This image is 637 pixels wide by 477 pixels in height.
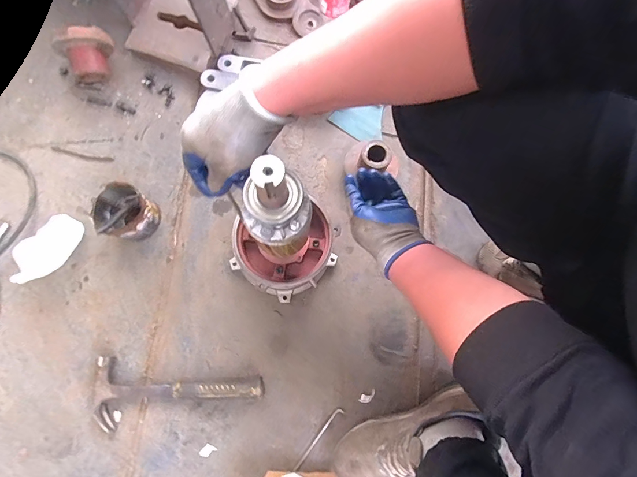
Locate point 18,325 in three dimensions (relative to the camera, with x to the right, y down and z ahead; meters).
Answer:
(-0.609, 0.176, 0.666)

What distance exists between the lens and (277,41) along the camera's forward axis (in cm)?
78.6

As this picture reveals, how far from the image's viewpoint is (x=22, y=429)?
63.2 centimetres

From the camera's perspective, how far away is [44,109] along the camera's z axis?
2.504ft

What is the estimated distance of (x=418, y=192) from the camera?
72.4 centimetres

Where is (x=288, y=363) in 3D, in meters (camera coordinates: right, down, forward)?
(-0.060, 0.247, 0.648)

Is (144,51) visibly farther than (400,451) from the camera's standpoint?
Yes

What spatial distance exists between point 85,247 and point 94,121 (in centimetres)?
29.7

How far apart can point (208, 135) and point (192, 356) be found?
0.489 m

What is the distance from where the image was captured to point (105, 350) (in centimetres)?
64.5

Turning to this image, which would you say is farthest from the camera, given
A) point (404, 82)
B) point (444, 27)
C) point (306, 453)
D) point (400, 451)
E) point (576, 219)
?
point (306, 453)

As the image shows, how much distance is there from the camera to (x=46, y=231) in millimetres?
675

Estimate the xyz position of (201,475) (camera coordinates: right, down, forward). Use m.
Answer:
(-0.216, 0.437, 0.605)

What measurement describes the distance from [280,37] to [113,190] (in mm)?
517

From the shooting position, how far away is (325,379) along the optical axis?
0.644 metres

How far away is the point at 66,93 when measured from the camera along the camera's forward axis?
0.768 m

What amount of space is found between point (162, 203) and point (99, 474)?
531 millimetres

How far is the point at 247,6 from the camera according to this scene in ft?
2.639

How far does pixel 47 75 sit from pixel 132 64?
206mm

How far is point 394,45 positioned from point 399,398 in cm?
61.1

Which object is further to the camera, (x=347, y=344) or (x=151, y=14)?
(x=151, y=14)

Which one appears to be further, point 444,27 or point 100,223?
point 100,223

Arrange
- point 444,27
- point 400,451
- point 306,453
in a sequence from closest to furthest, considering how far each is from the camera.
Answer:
1. point 444,27
2. point 400,451
3. point 306,453
